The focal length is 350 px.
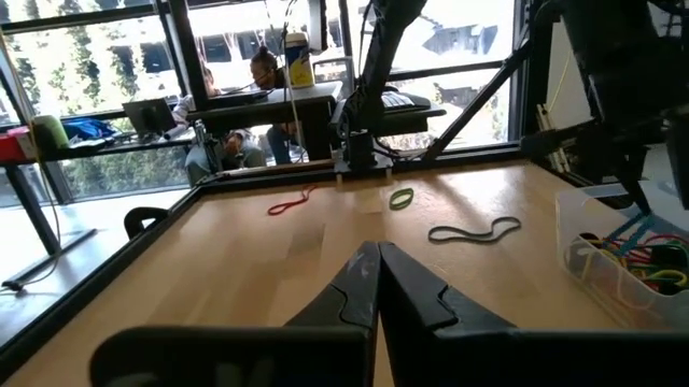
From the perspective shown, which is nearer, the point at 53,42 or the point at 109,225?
the point at 53,42

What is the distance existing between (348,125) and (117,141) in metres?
1.79

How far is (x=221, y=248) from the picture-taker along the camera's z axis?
525 millimetres

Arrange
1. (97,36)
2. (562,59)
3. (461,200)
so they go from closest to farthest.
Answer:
(461,200) < (562,59) < (97,36)

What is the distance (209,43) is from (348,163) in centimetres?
240.3

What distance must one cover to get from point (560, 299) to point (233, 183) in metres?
0.65

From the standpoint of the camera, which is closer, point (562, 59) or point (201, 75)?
point (562, 59)

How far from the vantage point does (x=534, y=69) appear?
0.68 m

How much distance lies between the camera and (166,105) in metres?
1.93

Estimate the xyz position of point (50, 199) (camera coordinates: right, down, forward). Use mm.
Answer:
(-2431, 16, 2817)

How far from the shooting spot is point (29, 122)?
72.30 inches

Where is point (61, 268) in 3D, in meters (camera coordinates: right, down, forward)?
(-2.103, 0.522, 2.539)

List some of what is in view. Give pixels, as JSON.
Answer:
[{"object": "green band", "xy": [401, 198]}, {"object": "dark band", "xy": [478, 235]}]

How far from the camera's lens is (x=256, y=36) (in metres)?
2.62

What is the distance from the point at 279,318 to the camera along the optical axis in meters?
0.36

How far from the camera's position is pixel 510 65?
0.67 metres

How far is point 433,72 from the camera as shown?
2.84 meters

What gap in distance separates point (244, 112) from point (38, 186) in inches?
120.97
